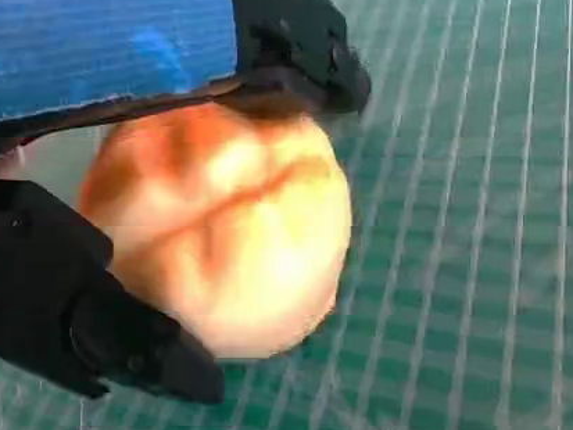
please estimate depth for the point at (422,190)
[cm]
roughly 16.1 centimeters
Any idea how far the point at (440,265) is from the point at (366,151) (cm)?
roughly 4.7 centimeters
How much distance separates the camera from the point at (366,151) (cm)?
roughly 17.5 centimeters
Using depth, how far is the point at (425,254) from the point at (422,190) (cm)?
roughly 2.2 centimeters
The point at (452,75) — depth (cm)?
roughly 18.6 centimeters
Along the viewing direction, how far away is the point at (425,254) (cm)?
roughly 14.8 centimeters
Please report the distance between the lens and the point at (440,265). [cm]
roughly 14.5 centimeters
